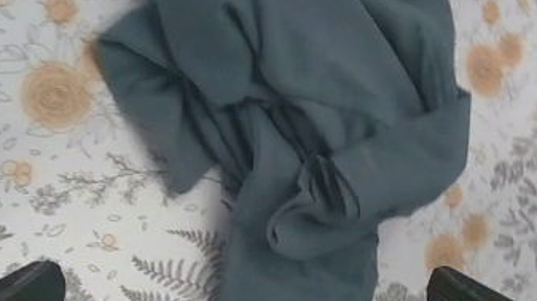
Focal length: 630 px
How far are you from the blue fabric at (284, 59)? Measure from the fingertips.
24 cm from the fingertips.
